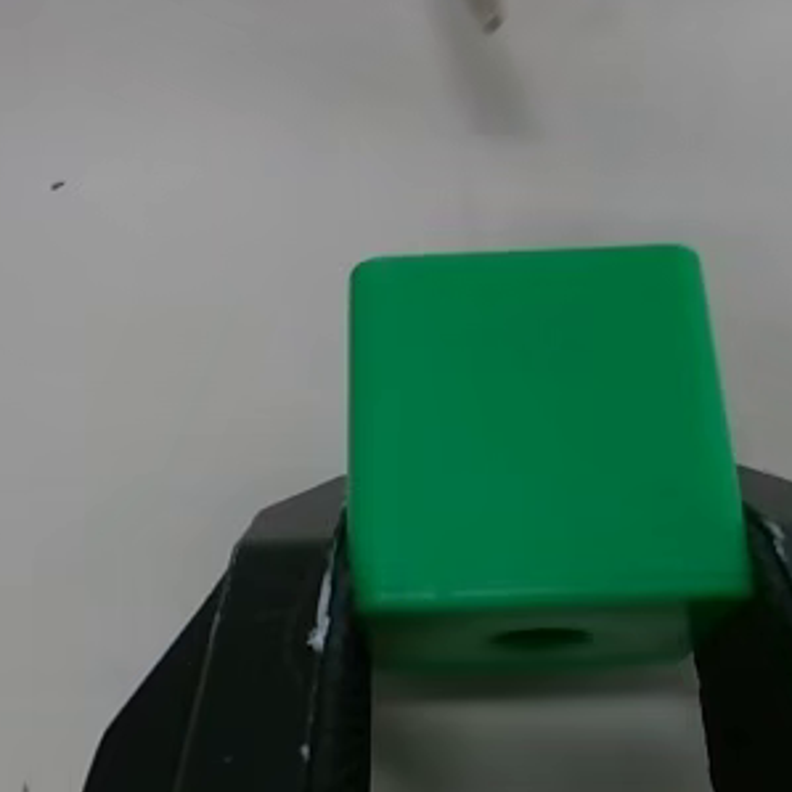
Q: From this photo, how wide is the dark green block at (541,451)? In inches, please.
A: 1.1in
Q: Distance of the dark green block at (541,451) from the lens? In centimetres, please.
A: 7.5cm
